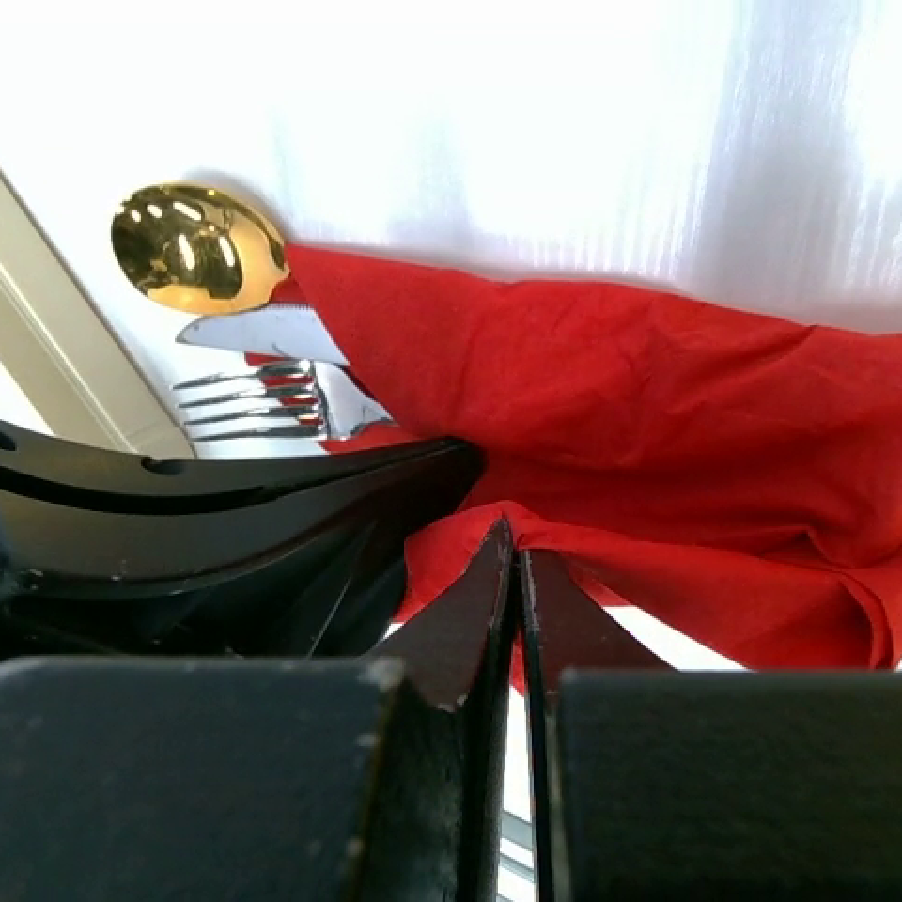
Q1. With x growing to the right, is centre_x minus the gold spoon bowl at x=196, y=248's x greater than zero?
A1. yes

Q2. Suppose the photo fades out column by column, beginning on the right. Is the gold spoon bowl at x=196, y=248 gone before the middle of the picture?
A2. no

